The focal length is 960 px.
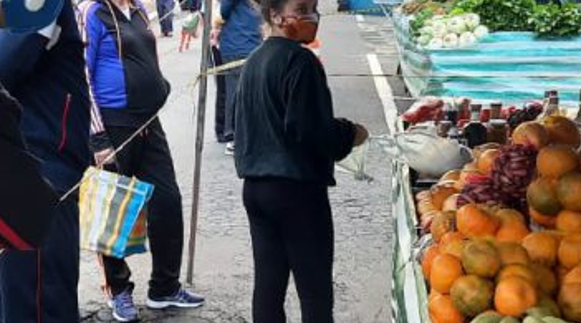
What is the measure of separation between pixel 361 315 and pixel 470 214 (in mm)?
2619

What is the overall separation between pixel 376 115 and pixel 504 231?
9949mm

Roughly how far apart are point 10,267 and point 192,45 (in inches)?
812

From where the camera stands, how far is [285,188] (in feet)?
14.5

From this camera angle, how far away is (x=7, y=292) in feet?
11.2

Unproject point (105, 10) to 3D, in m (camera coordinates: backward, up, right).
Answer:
(-5.55, 0.87, -1.07)

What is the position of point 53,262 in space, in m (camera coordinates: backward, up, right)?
(-3.42, -0.36, -0.85)

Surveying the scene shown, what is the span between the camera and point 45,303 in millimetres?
3443

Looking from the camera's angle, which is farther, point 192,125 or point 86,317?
point 192,125

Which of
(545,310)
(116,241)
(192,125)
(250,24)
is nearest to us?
(545,310)

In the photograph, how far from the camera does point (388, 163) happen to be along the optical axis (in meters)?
10.6

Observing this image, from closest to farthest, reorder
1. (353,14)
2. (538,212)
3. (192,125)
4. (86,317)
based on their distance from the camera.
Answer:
(538,212), (86,317), (192,125), (353,14)

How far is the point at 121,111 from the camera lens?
573 centimetres

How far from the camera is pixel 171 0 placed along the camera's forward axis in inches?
1047

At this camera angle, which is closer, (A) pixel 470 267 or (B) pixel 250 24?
(A) pixel 470 267

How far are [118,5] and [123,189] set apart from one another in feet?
4.06

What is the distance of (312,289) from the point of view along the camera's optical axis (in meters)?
4.51

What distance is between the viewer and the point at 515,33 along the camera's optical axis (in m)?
10.8

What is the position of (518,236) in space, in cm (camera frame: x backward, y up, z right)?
(-350, -27, 82)

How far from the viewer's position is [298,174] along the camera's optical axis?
4.37 metres

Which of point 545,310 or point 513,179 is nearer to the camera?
point 545,310

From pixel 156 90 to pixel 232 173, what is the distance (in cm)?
428

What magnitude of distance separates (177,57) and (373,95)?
6551 mm
